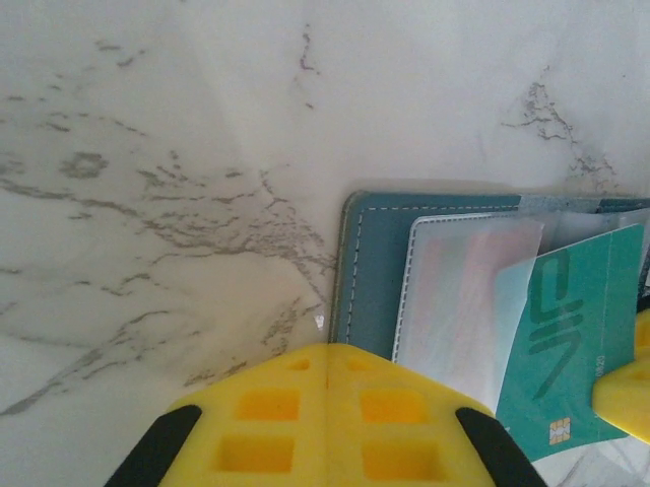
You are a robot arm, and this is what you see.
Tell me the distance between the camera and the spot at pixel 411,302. 9.7 cm.
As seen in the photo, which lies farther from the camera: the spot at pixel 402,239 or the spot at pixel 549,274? I think the spot at pixel 549,274.
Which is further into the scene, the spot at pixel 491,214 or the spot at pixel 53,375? the spot at pixel 491,214
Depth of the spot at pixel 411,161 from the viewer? Close to 9.2 cm.
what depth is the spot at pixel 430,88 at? 8.9 cm from the camera.
